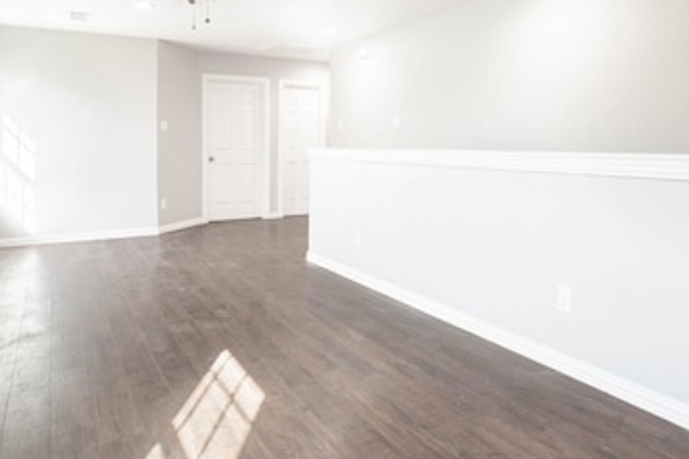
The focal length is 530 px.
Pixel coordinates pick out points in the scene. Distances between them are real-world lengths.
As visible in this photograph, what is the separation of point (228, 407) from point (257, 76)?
6196mm

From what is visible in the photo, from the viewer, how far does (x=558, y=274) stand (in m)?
2.70

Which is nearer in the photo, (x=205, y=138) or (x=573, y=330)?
(x=573, y=330)

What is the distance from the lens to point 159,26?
586cm

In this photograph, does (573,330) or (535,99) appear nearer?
(573,330)

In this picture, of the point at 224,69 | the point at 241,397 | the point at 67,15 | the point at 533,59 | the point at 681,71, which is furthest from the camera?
the point at 224,69

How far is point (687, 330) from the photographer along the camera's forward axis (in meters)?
2.16

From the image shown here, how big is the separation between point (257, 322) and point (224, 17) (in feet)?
11.4

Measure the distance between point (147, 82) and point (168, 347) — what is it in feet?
14.6

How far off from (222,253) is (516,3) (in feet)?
12.7

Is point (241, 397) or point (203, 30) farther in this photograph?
point (203, 30)

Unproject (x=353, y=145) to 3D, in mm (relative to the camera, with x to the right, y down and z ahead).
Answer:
(148, -1150, 6818)

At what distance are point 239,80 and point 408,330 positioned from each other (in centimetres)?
555

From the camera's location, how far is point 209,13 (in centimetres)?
528

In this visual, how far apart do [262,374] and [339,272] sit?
199cm

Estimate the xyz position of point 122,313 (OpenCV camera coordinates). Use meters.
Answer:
(-1.51, 0.54, 3.88)

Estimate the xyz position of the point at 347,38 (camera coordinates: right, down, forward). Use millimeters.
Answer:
(56, -2471, 6442)

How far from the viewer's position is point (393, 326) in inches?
137

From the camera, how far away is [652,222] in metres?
2.21

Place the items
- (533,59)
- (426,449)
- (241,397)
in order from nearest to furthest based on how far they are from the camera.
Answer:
(426,449)
(241,397)
(533,59)

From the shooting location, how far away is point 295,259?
214 inches

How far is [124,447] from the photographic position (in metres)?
2.25

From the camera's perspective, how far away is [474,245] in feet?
10.6
